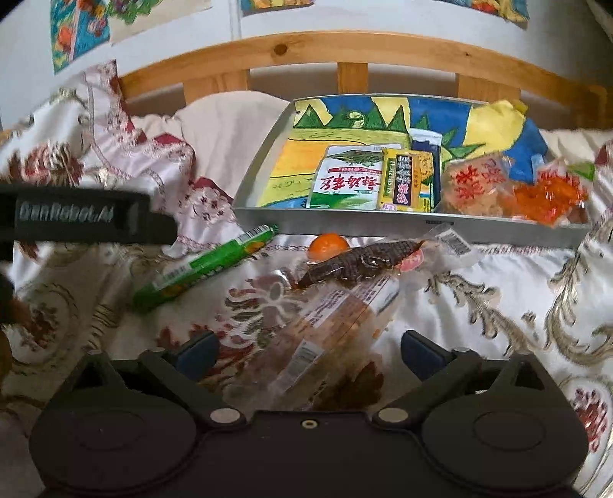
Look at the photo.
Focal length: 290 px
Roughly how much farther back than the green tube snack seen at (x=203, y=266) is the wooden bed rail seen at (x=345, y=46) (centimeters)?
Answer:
Roughly 10.0 cm
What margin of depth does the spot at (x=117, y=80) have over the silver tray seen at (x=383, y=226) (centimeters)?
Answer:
Roughly 12.0 cm
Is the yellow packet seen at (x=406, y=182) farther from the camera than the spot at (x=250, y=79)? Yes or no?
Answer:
No
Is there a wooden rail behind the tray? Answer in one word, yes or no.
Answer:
Yes
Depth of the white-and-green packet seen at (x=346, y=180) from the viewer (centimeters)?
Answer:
Roughly 27.5 cm
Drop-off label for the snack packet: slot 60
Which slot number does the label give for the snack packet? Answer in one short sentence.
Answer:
The label gives slot 60 for the snack packet.
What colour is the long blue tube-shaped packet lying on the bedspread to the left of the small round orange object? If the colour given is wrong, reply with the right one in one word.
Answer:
Green
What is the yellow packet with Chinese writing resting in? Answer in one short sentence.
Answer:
The yellow packet is in the tray with the colourful picture on it.
